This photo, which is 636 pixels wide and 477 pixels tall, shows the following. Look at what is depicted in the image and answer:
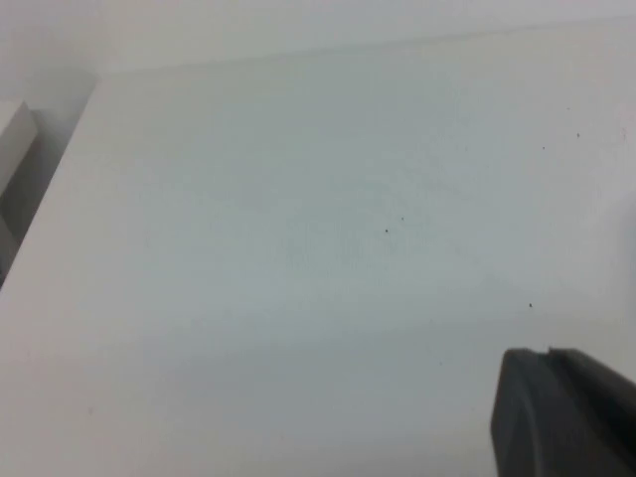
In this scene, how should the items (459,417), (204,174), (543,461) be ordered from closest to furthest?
(543,461), (459,417), (204,174)

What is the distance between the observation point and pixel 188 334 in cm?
31.1

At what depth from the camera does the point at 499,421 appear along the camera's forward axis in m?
0.115

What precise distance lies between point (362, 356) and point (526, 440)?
0.625 ft

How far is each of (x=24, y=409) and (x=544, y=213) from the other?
0.289 m

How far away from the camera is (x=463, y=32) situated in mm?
542

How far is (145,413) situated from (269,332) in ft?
0.226

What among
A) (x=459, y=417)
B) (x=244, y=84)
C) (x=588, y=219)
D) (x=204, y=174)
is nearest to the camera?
(x=459, y=417)

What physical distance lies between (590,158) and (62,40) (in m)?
0.442

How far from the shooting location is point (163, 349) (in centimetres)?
30.5

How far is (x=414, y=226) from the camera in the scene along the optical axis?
1.156 ft

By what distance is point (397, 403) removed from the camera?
0.866ft

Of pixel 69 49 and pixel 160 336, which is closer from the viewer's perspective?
pixel 160 336

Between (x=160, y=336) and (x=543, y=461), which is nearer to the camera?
(x=543, y=461)

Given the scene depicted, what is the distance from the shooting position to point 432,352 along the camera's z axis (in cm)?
28.2

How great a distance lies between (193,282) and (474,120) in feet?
0.754

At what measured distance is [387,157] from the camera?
0.411 m

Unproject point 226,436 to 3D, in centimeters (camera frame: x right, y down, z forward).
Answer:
(-4.1, 8.3, 26.2)

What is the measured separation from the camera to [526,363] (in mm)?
106

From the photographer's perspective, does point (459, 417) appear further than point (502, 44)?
No

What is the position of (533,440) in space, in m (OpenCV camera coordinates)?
(0.031, 0.029, 0.090)

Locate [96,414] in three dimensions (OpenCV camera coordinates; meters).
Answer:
(-0.103, 0.078, 0.280)

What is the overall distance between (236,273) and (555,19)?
1.258 feet
